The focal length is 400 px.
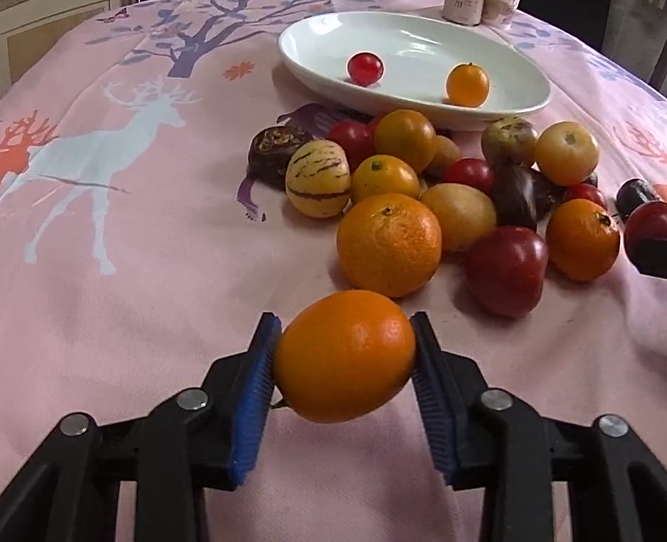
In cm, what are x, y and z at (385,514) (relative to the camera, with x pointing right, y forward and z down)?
(1.7, 11.5, 8.1)

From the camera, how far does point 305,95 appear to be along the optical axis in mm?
309

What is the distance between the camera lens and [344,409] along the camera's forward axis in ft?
0.332

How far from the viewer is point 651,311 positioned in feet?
0.569

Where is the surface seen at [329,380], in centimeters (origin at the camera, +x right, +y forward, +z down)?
(-0.1, 9.9, 2.8)

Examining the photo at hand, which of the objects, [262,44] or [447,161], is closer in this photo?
[447,161]

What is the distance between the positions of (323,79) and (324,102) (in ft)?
0.153

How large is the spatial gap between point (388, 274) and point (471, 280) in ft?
0.128

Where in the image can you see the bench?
(88, 305)

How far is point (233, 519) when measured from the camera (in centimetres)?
11.2

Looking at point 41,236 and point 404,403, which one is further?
point 41,236

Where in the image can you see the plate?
(414, 103)

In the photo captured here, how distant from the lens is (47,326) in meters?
0.150

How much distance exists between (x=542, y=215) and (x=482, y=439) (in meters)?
0.188

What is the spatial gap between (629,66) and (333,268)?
1846 mm

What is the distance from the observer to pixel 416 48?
0.394m

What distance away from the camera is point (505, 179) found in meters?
0.188

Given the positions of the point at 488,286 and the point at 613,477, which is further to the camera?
the point at 488,286

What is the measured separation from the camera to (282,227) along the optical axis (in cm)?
21.1
